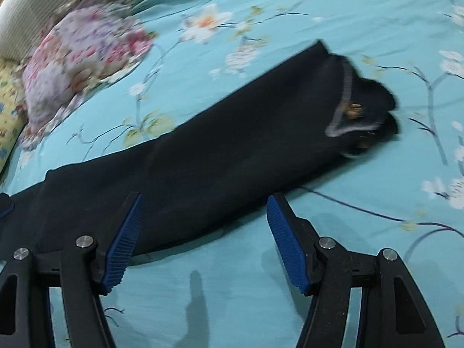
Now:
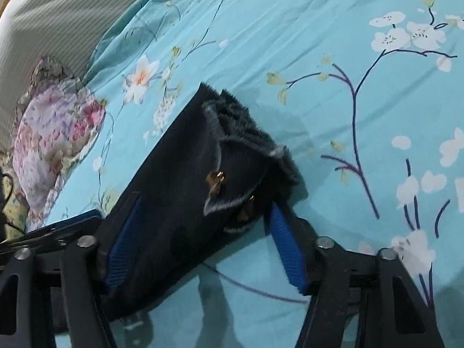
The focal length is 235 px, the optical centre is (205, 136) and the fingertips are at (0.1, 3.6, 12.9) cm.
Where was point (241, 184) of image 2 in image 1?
[373, 115]
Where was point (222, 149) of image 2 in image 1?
[352, 89]
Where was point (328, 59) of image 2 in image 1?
[411, 62]
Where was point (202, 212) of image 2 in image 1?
[326, 135]
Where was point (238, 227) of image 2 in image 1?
[356, 153]
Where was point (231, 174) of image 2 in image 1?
[366, 107]
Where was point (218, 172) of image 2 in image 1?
[351, 104]
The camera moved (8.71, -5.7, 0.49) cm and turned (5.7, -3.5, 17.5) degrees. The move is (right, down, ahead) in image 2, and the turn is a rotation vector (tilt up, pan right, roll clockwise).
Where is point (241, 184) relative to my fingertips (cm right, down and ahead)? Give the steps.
Same point in image 1: (373, 115)
Lens distortion: too large to triangulate
Depth by eye ~ 11.1 cm
Right of the camera = (x - centre x) * depth / focal length = (241 - 205) * 11.1 / 235 = 1.7 cm
Down from the camera = (y - centre y) * depth / focal length = (184 - 136) * 11.1 / 235 = 2.3 cm
From the fingertips = (right, down, depth) - fingertips = (1.7, 2.3, 11.1) - (0.1, 3.6, 12.9) = (1.6, -1.3, -1.8) cm
Between the fingers? maybe
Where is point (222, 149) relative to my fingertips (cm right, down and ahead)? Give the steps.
Same point in image 1: (352, 89)
Lens distortion: too large to triangulate
Depth by eye ~ 11.8 cm
Right of the camera = (x - centre x) * depth / focal length = (222 - 205) * 11.8 / 235 = 0.9 cm
Down from the camera = (y - centre y) * depth / focal length = (149 - 136) * 11.8 / 235 = 0.7 cm
From the fingertips = (right, down, depth) - fingertips = (0.9, 0.7, 11.8) - (0.1, 3.6, 12.9) = (0.8, -2.9, -1.1) cm
Between the fingers? no
